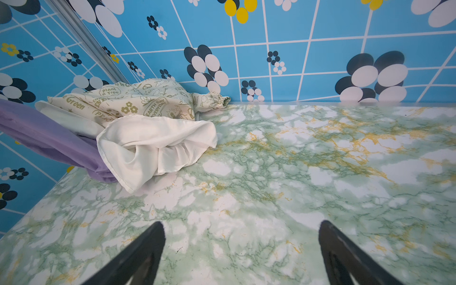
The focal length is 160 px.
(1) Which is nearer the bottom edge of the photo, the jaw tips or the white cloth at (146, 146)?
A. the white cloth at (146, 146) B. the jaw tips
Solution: B
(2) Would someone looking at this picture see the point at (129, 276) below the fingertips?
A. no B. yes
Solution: B
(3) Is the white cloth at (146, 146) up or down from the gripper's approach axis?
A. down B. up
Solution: A
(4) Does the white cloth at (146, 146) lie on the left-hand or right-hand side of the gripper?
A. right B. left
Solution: B
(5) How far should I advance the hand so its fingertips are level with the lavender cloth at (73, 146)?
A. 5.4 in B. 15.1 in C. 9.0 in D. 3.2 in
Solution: C
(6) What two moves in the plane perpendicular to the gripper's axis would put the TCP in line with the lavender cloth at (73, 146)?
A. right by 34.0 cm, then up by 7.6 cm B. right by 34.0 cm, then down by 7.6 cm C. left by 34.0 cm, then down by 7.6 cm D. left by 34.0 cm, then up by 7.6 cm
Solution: C
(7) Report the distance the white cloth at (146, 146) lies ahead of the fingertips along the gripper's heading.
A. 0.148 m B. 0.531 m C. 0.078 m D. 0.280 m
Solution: D
